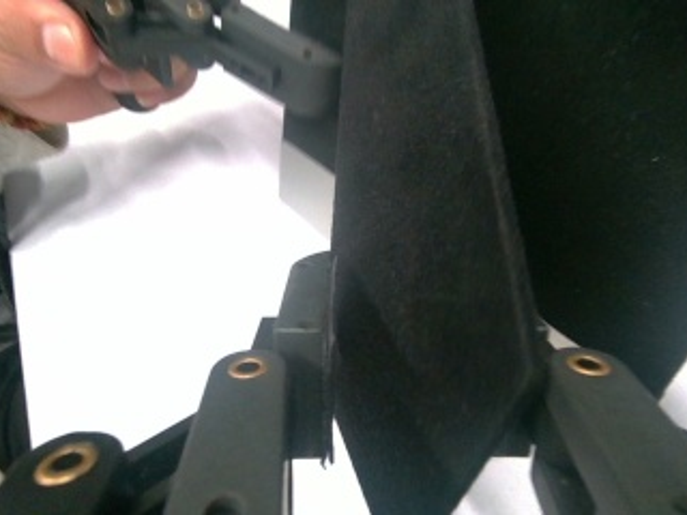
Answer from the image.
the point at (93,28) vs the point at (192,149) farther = The point at (192,149).
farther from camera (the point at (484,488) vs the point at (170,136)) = The point at (170,136).
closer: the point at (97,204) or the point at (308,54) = The point at (308,54).
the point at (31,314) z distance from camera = 23 centimeters.
